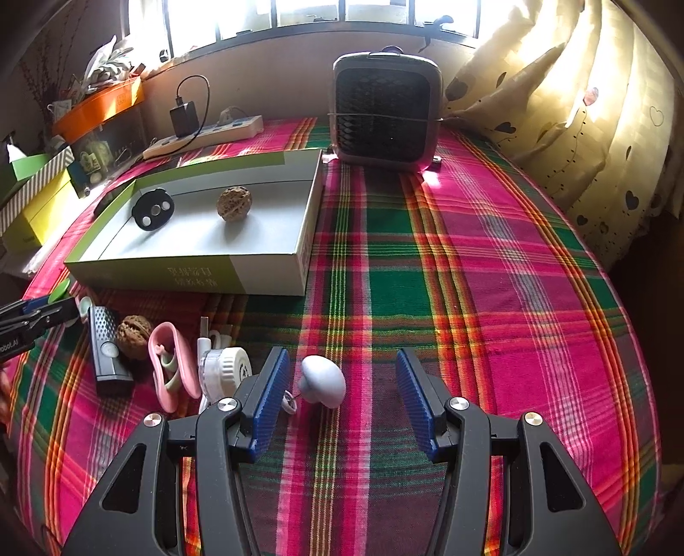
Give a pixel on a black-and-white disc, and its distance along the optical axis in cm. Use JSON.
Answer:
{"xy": [153, 210], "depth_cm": 20.0}

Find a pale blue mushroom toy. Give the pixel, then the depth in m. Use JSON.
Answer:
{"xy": [323, 380], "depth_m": 0.104}

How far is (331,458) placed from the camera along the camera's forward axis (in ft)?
0.330

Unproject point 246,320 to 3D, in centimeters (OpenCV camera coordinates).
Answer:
(-5.6, 2.0, 14.8)

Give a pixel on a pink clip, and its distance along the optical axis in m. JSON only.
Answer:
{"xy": [172, 367], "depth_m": 0.115}

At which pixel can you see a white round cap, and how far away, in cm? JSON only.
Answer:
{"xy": [226, 367], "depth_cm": 10.2}

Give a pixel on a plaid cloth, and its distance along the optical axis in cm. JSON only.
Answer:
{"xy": [491, 278], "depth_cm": 16.6}

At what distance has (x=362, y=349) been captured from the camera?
0.136 metres

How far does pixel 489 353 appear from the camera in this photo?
131 millimetres

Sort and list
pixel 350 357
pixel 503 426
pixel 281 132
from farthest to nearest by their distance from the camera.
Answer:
pixel 281 132 > pixel 350 357 > pixel 503 426

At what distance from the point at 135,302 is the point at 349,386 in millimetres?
170

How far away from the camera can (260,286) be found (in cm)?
14.9

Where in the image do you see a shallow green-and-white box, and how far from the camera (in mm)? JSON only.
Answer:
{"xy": [187, 273], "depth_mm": 143}

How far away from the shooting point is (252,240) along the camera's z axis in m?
0.193

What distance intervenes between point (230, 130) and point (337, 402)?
17.65 inches

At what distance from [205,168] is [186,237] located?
8.8cm

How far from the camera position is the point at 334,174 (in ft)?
0.862

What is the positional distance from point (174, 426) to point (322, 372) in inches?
2.49

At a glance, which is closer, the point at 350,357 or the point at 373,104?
the point at 350,357

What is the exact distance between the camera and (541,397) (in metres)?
0.109

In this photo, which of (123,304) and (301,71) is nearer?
(123,304)

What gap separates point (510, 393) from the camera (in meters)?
0.114

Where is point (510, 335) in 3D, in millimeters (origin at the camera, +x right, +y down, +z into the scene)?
(105, 30, 137)
